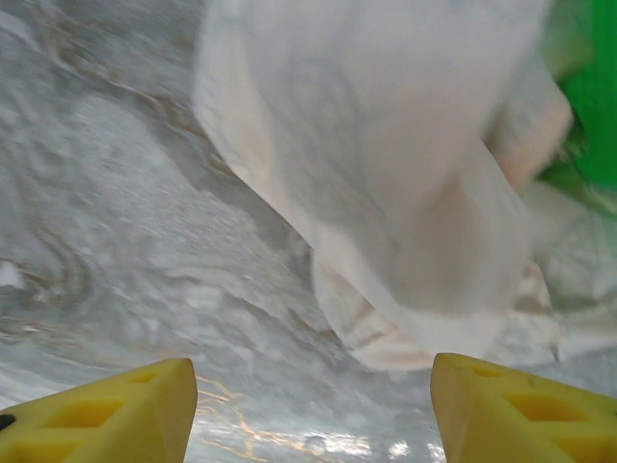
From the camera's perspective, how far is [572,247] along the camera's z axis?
0.215 metres

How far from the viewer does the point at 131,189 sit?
23.8 centimetres

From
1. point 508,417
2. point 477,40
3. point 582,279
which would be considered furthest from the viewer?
point 582,279

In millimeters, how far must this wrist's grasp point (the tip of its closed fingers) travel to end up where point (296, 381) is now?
146

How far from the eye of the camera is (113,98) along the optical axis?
9.43 inches

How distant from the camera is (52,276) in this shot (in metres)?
0.241

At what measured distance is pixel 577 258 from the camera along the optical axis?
215 millimetres

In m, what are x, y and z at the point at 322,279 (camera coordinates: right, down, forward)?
(0.008, 0.028, 0.225)

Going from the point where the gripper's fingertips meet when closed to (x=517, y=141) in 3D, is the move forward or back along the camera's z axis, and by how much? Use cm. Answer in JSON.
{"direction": "forward", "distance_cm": 3.2}

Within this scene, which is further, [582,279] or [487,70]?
[582,279]

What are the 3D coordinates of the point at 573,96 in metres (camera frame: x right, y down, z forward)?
(0.144, -0.074, 0.203)

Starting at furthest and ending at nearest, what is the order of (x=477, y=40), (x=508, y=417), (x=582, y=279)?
1. (x=582, y=279)
2. (x=477, y=40)
3. (x=508, y=417)

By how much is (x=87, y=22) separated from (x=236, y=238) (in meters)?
0.172

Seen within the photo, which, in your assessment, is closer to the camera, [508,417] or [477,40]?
[508,417]

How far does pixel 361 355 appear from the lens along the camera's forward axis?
8.84 inches

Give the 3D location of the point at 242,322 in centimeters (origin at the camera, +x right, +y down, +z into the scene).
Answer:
(-4.1, 5.6, 23.1)

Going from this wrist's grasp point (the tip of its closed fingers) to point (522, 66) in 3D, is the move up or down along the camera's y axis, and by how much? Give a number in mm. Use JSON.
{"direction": "up", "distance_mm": 86}

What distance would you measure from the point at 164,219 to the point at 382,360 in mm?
159

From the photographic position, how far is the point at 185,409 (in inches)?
3.47

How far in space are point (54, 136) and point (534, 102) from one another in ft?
0.883

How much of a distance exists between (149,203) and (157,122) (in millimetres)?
51

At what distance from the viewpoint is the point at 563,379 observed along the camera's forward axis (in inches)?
8.45

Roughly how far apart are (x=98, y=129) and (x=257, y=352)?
0.572ft

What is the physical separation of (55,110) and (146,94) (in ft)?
0.205

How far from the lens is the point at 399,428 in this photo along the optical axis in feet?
0.729

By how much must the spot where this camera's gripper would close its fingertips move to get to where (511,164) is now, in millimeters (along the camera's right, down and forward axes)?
(69, -59, 36)

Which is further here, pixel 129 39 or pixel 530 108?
pixel 129 39
